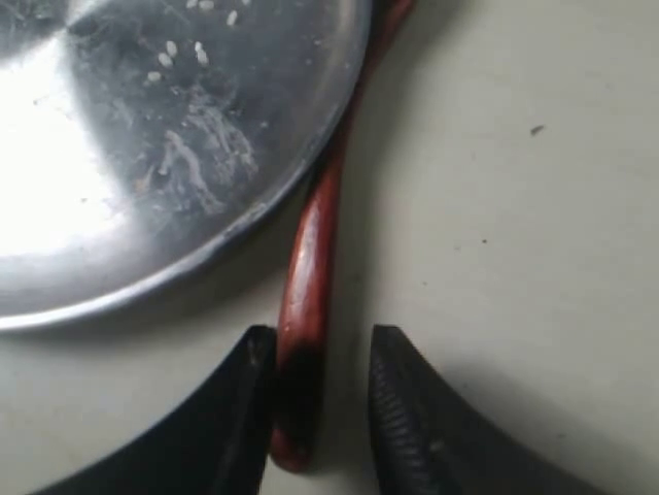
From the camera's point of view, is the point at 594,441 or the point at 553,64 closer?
the point at 594,441

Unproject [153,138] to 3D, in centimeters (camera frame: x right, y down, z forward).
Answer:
(-5.2, -2.6, 15.2)

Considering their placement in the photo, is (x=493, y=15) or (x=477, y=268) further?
(x=493, y=15)

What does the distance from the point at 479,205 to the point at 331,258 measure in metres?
0.046

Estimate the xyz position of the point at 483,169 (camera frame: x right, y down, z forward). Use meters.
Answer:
(0.045, -0.016, 0.148)

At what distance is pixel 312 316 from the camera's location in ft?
0.416

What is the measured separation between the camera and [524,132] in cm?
15.0

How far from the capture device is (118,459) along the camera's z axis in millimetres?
66

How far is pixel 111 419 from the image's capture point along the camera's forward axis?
0.445ft

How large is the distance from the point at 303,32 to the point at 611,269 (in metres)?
0.112

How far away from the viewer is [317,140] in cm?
13.8

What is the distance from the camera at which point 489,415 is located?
128 mm

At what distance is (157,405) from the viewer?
136mm

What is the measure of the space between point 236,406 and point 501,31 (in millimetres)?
139

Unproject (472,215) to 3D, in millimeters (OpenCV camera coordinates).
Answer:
(41, -3, 144)

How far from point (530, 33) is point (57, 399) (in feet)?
0.572

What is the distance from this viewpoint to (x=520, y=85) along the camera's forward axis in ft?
0.509

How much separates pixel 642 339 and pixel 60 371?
0.154 meters

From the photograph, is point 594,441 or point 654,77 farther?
point 654,77

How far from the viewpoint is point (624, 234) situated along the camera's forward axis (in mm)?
140

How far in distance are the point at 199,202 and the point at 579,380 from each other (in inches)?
4.37
